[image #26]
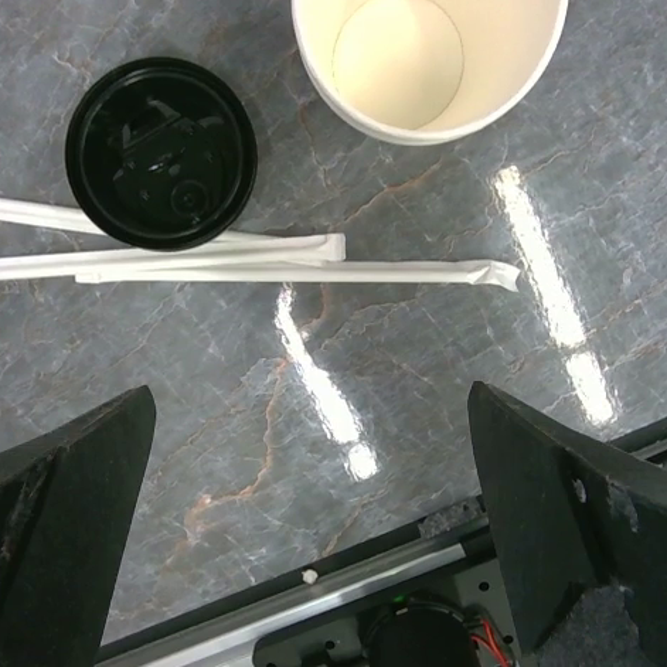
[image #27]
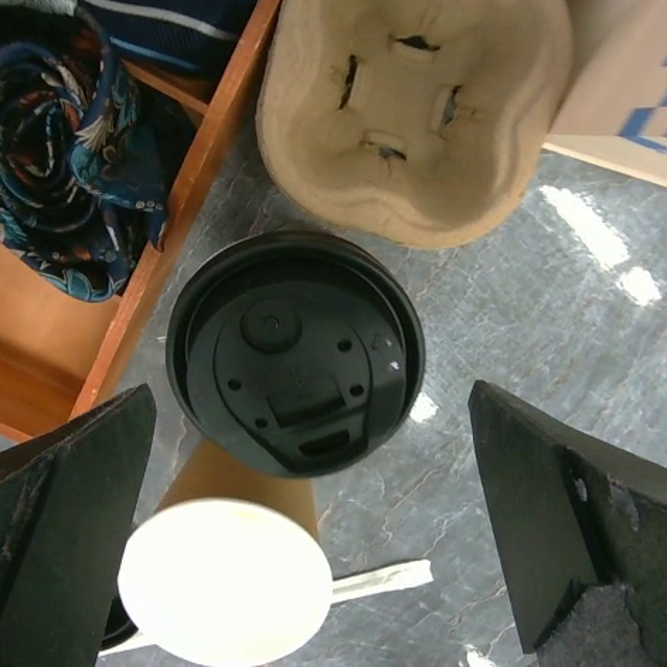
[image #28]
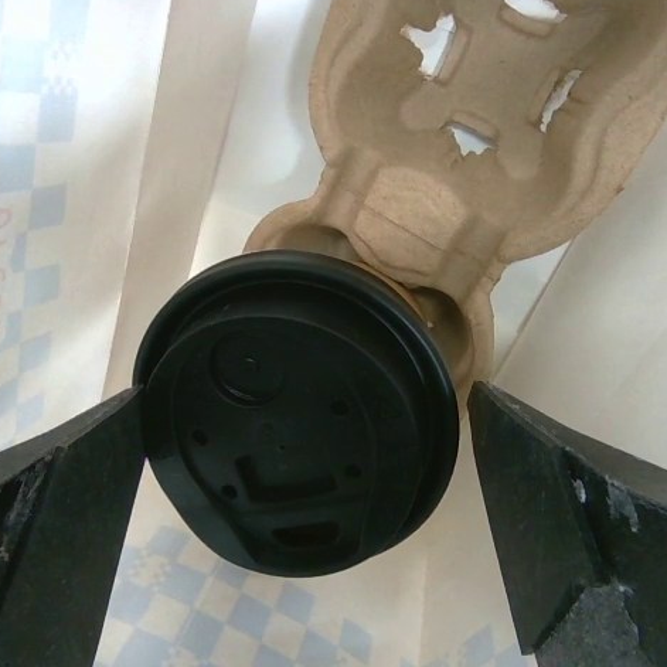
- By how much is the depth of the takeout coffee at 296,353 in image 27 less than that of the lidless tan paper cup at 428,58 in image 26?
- 86 millimetres
